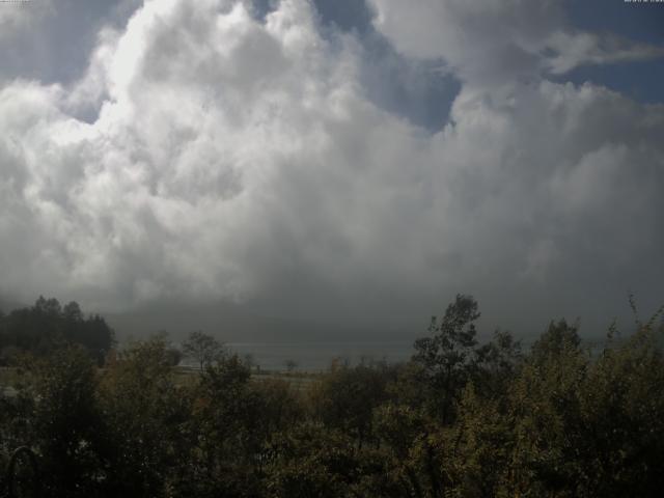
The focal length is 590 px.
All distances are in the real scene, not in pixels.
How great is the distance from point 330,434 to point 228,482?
361cm

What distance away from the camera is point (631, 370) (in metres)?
12.6

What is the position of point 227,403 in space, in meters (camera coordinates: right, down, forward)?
(-4.40, 6.51, 24.70)

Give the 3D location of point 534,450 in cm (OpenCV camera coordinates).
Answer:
(373, 371, 1076)

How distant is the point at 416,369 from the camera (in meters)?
30.5

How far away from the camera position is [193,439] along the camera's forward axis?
19.2 meters

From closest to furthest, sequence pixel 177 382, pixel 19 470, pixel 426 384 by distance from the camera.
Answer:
1. pixel 19 470
2. pixel 177 382
3. pixel 426 384

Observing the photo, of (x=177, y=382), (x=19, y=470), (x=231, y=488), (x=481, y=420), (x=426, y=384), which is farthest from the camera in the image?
(x=426, y=384)

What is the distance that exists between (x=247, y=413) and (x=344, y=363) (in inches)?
906

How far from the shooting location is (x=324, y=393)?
40.0 m

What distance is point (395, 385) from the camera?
32500 mm

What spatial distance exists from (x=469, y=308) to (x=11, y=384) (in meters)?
20.7

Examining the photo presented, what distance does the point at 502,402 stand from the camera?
21.0 m

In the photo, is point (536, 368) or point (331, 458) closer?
point (536, 368)

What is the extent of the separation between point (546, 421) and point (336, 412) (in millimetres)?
28204

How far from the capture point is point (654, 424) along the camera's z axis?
11.4 m

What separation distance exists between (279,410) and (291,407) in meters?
3.22

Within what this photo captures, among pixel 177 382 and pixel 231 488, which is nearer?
pixel 231 488

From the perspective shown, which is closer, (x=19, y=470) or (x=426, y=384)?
(x=19, y=470)

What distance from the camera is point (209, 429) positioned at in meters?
20.8

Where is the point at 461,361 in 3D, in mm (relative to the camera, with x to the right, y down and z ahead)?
(6634, 5782, 30047)

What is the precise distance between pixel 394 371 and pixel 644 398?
43.3 meters

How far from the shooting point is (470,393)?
13.5 m
